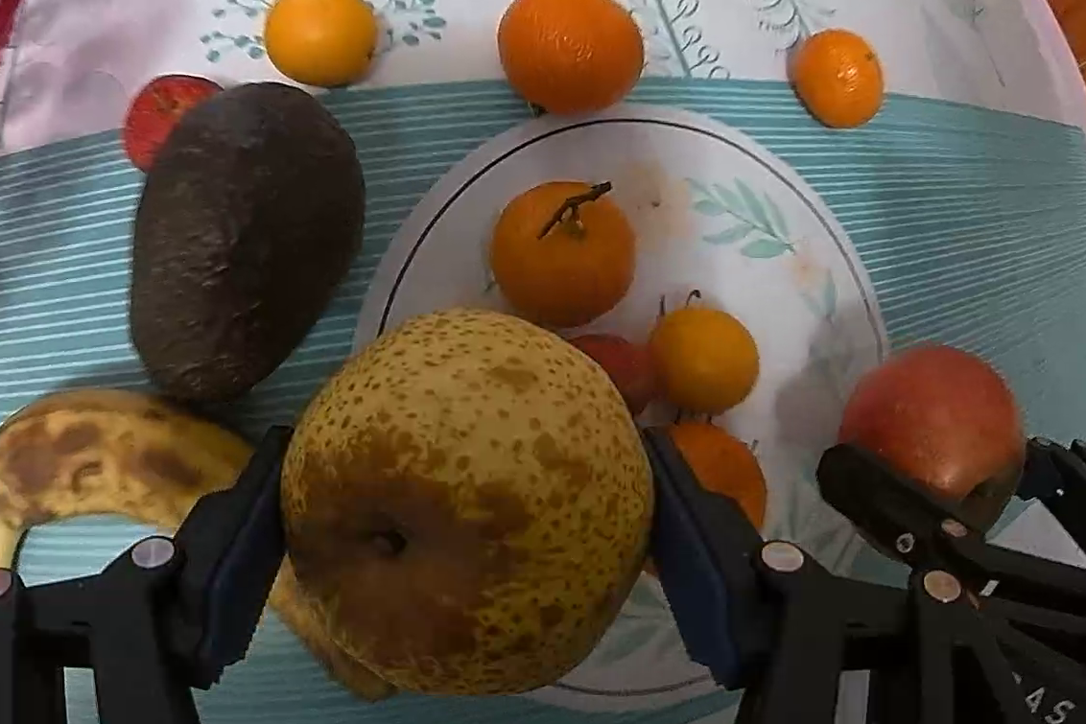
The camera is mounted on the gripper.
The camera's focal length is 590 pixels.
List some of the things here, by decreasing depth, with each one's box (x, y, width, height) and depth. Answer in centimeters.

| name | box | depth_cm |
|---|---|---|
| white plate | [355, 105, 532, 605] | 19.2 |
| red tomato | [568, 334, 90, 82] | 15.3 |
| red tomato | [122, 75, 100, 97] | 14.3 |
| dark avocado | [130, 82, 235, 323] | 11.9 |

